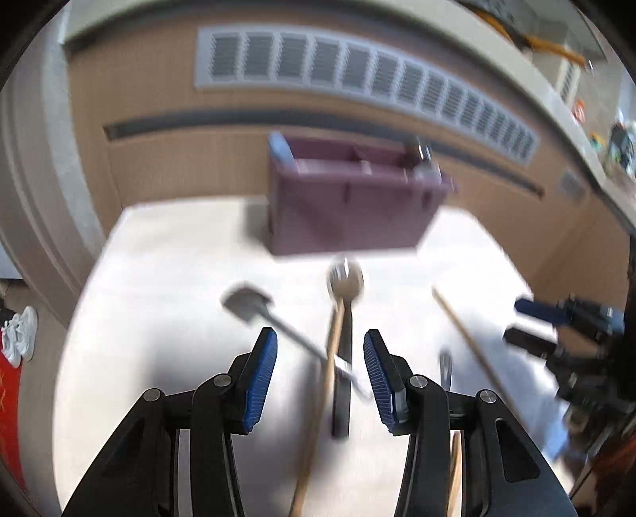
### depth from camera for point (139, 294)
Give it in mm.
About 180 mm.

### Is point (435, 176) less than 100 mm from the camera?
No.

### How far is it from point (504, 362) over to point (411, 308), in mm?
About 133 mm.

### Estimate how far from the lens point (411, 308) is. Give it in mm.
About 229 mm.

### i need the depth for point (247, 96)
Give it in mm.
About 221 mm.

### What's the range from the camera to point (303, 67), in mm?
About 205 mm.

